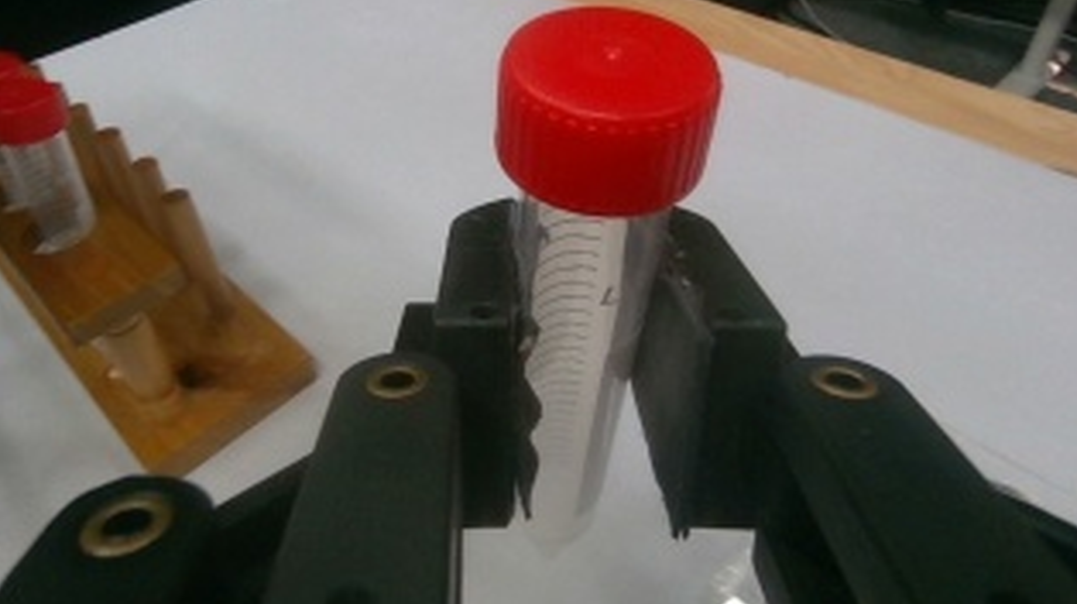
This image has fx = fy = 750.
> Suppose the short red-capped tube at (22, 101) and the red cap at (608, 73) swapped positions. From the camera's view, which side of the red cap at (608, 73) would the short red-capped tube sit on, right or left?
right
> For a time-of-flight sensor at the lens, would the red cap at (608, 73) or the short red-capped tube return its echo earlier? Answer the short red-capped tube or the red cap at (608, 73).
the red cap
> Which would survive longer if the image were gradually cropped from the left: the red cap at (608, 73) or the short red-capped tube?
the red cap
